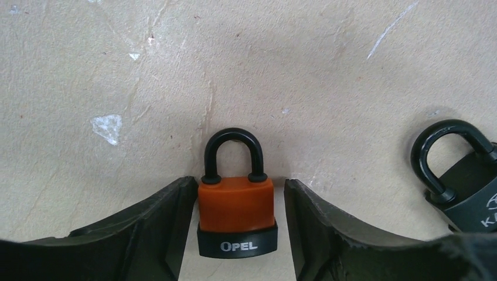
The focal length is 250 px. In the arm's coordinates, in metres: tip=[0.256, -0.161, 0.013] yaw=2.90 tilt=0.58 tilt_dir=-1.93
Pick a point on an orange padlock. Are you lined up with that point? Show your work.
Orange padlock: at (235, 205)
Spot straight below the gripper: (238, 183)
Offset right in the image ≈ -0.002 m
Offset up in the image ≈ -0.004 m
Image right, in the arm's axes = (cos(yaw), sin(yaw)) = (cos(2.90), sin(2.90)) = (-0.971, 0.239)
Image up, in the arm's axes = (-sin(yaw), cos(yaw)) = (-0.239, -0.971)
Move = offset right × image right + offset up × image up = -0.002 × (-0.971, 0.239) + (-0.004) × (-0.239, -0.971) = (0.003, 0.003) m
Target = tip + move = (0.256, -0.161) + (0.003, 0.003) = (0.259, -0.158) m
Length of the move = √(0.003² + 0.003²) = 0.004 m
Lined up (within 0.02 m)? 0.004 < 0.02, so yes
